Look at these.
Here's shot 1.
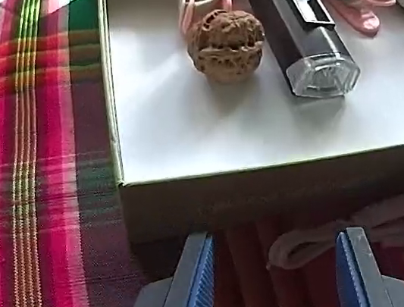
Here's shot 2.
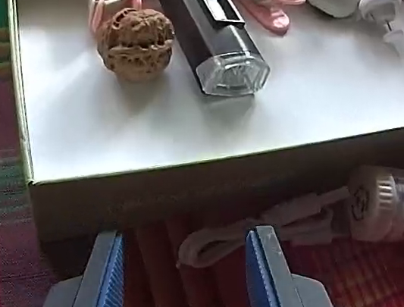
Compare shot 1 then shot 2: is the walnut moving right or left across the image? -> left
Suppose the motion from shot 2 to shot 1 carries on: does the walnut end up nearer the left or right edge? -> right
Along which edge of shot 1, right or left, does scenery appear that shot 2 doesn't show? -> left
